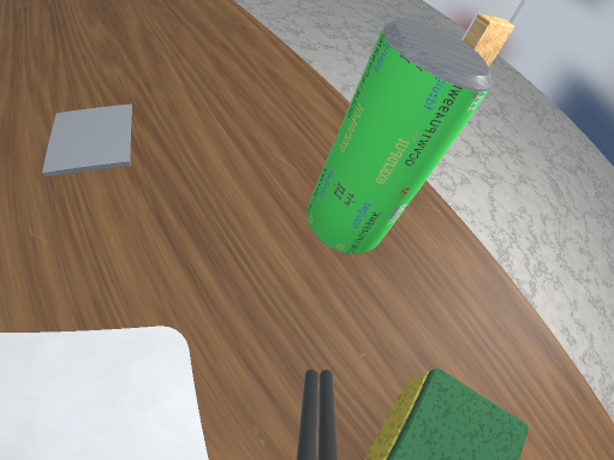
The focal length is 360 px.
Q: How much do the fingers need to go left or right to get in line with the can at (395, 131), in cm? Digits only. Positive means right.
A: 3.2
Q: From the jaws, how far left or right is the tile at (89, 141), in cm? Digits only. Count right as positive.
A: -16.1
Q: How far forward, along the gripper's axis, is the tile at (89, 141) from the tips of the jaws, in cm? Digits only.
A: 8.2
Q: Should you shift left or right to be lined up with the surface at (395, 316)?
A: right
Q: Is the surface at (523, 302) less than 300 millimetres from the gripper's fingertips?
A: Yes
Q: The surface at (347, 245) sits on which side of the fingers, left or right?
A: right
